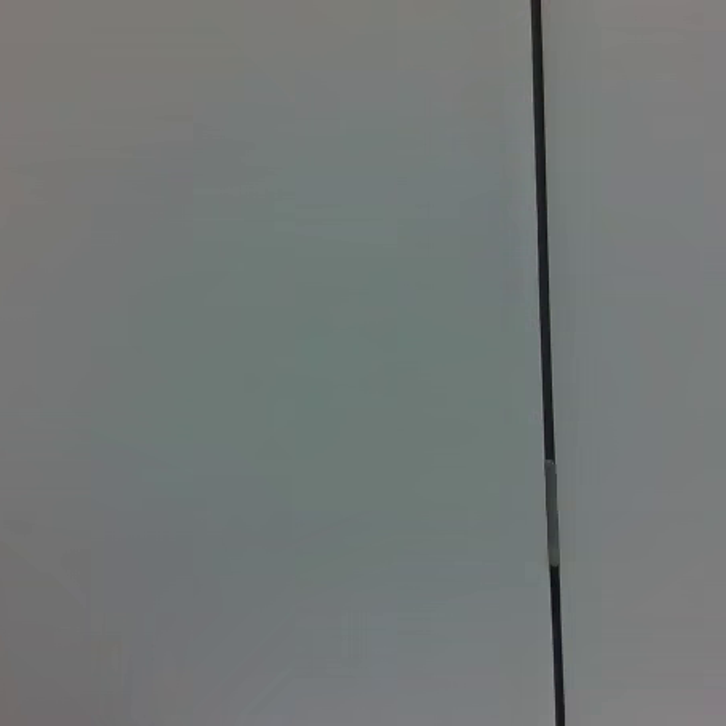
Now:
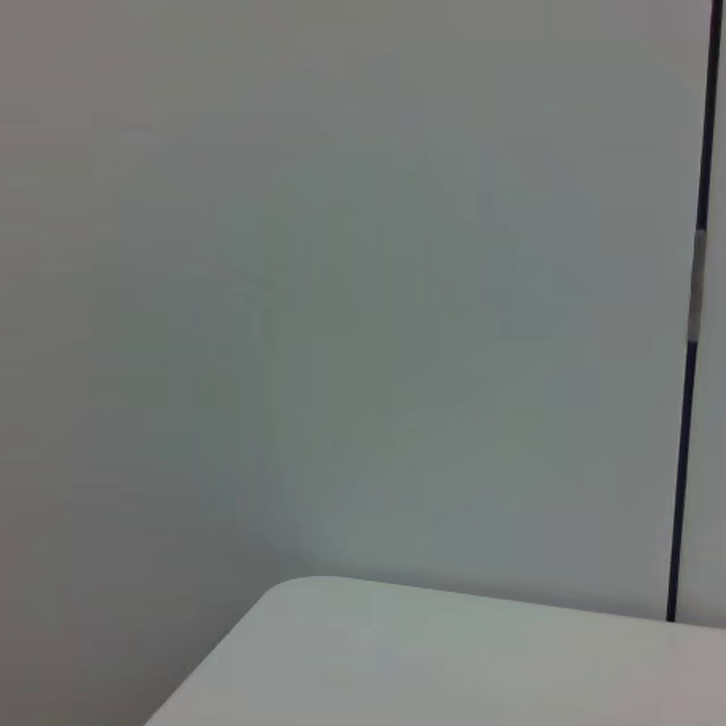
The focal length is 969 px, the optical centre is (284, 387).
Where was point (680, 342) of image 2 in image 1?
[543, 572]
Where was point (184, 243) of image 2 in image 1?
[70, 481]
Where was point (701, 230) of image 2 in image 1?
[550, 460]
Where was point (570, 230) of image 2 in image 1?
[435, 463]
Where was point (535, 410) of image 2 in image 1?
[418, 637]
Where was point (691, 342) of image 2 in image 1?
[553, 566]
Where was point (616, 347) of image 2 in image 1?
[488, 573]
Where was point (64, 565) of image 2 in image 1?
out of view
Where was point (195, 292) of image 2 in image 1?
[82, 529]
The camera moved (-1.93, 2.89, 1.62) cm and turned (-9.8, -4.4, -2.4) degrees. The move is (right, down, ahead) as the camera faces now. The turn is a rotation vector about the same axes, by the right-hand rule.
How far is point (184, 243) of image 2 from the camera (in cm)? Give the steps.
Same point in image 1: (70, 481)
Lens distortion: small
Corrected for the turn = (70, 481) rotated by (9.8, 4.4, 2.4) degrees = (147, 307)
Shift in y = 307 − 243 = 64 px
Pixels from centre = 307 − 387 = -80 px
Depth = (focal length × move down − pixels from centre × move ahead) ÷ shift = (969 × 2.89 − (-80) × 1.62) ÷ 64 = (2800.41 − (-129.6)) ÷ 64 = 2930.01 ÷ 64 = 45.8 cm
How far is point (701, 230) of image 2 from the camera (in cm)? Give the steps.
Same point in image 1: (550, 460)
Lens distortion: small
Corrected for the turn = (550, 460) rotated by (9.8, 4.4, 2.4) degrees = (632, 307)
Shift in y = 307 − 230 = 77 px
Pixels from centre = 307 − 387 = -80 px
Depth = (focal length × move down − pixels from centre × move ahead) ÷ shift = (969 × 2.89 − (-80) × 1.62) ÷ 77 = (2800.41 − (-129.6)) ÷ 77 = 2930.01 ÷ 77 = 38.1 cm
